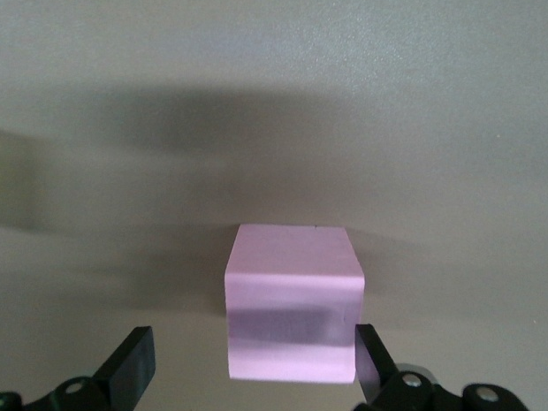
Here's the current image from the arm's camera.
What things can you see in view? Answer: A pink block and black gripper fingers
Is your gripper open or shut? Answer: Open
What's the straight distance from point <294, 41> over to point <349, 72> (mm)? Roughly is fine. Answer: About 32 mm apart.
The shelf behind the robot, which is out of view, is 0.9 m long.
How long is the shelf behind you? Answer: The shelf behind me is 0.9 m long.
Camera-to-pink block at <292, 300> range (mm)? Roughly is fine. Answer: About 155 mm.
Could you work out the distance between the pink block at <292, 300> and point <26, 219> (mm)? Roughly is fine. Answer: It's about 175 mm.
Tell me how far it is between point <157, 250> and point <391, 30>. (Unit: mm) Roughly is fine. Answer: It's about 179 mm.
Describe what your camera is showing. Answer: A pink block sits on a plain greyish surface with shadows across it, and the two black fingers of the gripper are spread apart at the bottom of the view.
